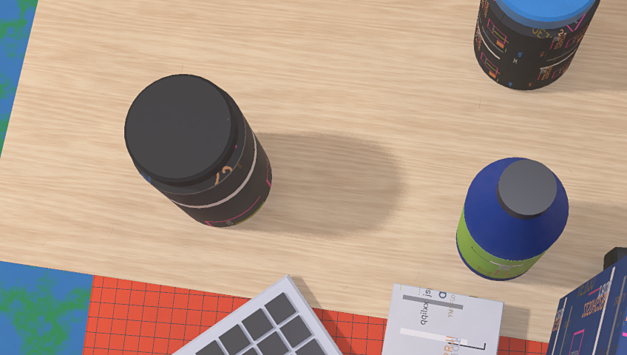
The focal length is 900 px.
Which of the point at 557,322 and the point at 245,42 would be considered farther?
the point at 245,42

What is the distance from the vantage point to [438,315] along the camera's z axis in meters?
0.596

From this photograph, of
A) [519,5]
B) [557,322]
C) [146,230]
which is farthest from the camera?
[146,230]

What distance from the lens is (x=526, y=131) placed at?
64.6 centimetres

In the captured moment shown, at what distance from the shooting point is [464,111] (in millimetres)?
655

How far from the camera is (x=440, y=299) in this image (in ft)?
1.962

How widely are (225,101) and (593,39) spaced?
291 mm

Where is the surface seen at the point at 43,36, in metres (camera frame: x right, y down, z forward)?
(-0.210, -0.110, 0.704)

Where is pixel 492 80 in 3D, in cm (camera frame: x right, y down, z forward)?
(13.0, -7.1, 65.8)

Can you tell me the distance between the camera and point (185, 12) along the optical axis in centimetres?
69.6

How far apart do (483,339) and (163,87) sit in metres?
0.261

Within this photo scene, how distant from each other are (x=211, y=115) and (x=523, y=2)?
0.197 meters

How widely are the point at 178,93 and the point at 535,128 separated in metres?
0.264

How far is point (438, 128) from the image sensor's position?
2.144 feet

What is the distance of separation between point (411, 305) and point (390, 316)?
0.016 metres

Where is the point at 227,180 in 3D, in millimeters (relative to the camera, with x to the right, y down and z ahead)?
(-52, 2, 548)

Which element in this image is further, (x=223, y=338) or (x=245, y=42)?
(x=245, y=42)

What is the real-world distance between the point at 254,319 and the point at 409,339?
0.349 feet

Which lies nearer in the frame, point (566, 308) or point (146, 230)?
point (566, 308)

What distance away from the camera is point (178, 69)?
685 mm

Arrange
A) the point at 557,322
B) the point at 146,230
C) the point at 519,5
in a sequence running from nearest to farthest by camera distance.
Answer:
the point at 519,5 < the point at 557,322 < the point at 146,230

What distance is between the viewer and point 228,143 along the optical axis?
20.66 inches

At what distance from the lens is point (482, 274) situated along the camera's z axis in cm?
61.1
